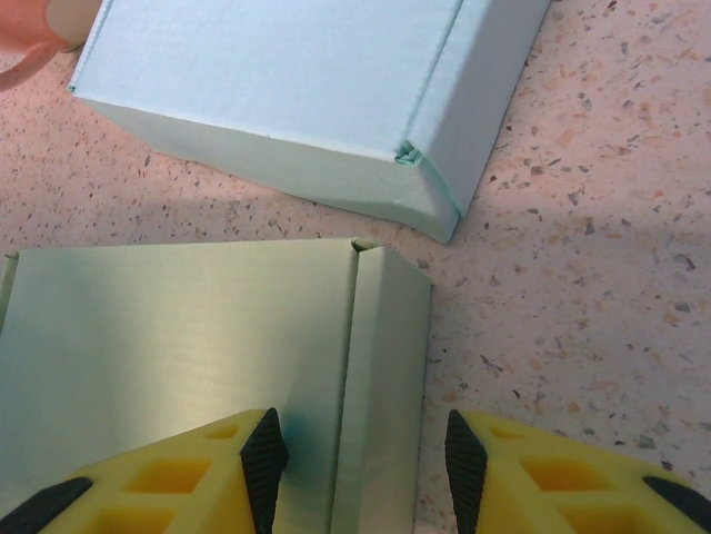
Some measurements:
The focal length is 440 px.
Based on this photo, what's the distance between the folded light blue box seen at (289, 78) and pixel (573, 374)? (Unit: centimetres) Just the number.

10.2

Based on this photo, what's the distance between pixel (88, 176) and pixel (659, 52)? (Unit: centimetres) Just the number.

24.1

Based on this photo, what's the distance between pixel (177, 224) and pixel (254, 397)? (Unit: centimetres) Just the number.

10.9

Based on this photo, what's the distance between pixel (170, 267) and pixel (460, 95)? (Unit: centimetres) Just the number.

8.5

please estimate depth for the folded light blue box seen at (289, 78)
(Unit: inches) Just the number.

4.3

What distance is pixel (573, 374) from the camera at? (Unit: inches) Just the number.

4.2

